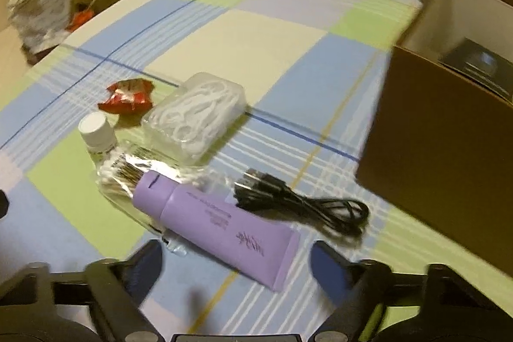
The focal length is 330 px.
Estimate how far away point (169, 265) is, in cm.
21.0
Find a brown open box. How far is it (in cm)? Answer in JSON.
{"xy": [465, 171], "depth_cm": 15.6}
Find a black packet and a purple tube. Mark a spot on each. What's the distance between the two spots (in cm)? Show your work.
Black packet: pixel (481, 65), depth ≈ 22.7 cm
Purple tube: pixel (215, 220), depth ≈ 19.8 cm
Offset in the image plane ≈ 27.3 cm
Depth offset = 22.7 − 19.8 = 2.9 cm
Total distance = √(offset in the image plane² + depth offset²) = √(27.3² + 2.9²) = 27.5 cm
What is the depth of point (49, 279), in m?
0.076
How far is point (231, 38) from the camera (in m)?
0.372
